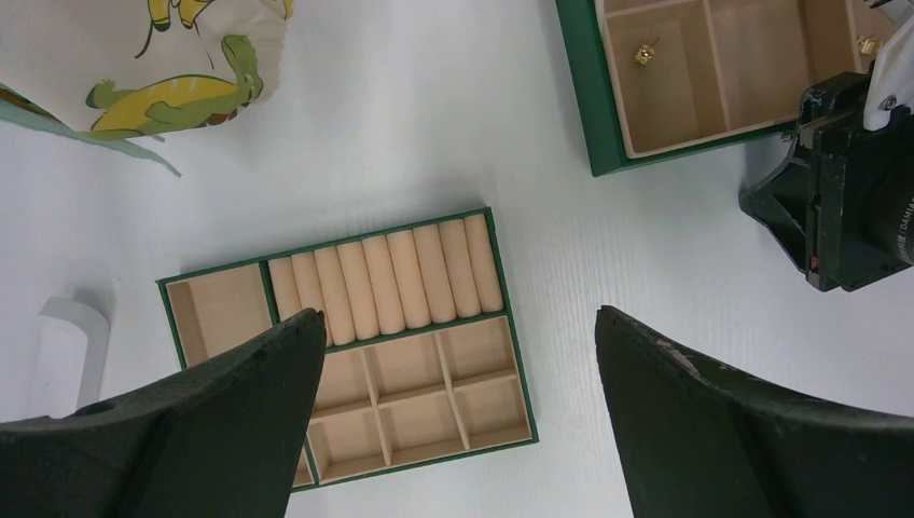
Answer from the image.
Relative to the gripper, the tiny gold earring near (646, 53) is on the right.
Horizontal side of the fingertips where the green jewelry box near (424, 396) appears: left
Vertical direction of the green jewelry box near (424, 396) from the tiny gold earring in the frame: down
